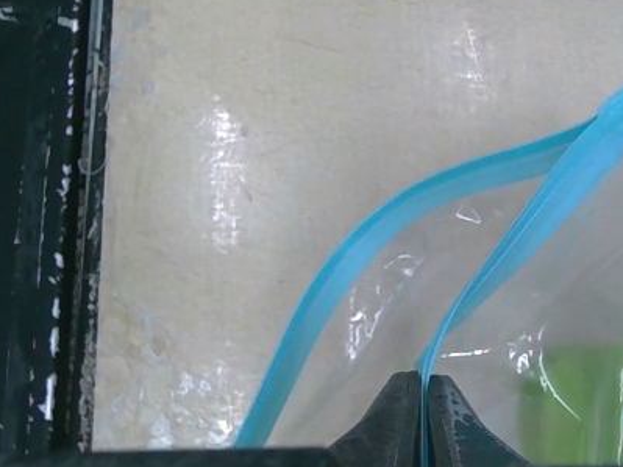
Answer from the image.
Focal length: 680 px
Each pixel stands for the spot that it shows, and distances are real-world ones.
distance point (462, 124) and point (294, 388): 0.134 metres
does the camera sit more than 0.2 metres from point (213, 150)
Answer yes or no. yes
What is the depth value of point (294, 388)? 0.287 metres
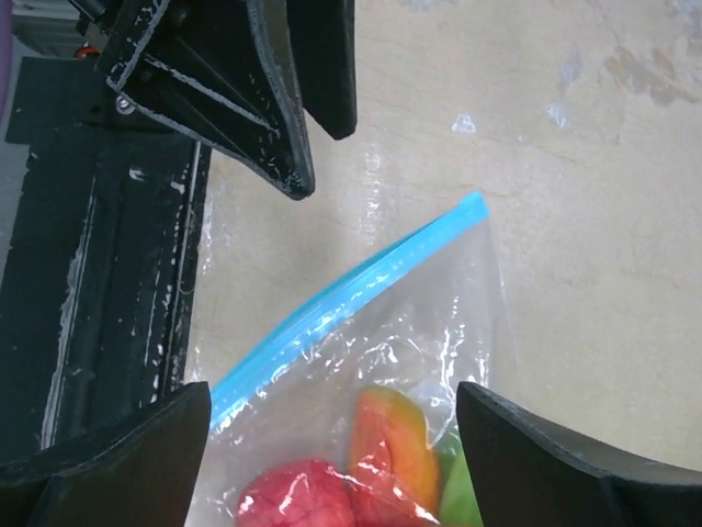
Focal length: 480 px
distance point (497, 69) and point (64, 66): 0.315 metres
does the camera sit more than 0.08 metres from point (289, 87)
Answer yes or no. yes
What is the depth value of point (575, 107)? 0.355 metres
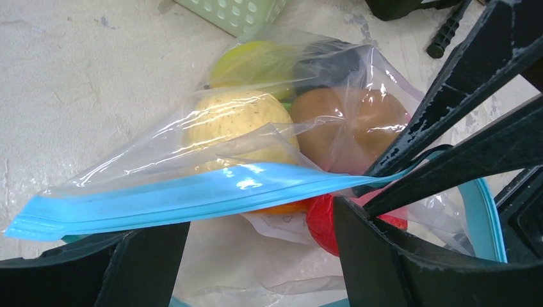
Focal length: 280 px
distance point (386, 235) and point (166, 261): 0.086 metres
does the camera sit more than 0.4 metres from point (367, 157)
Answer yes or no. no
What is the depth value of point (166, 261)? 0.113 metres
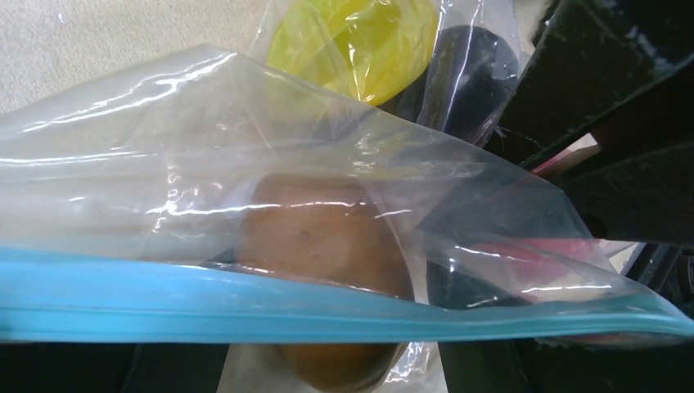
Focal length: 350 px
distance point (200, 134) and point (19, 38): 0.070 metres
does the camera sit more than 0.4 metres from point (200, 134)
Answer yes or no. no
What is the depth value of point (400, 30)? 0.161 metres
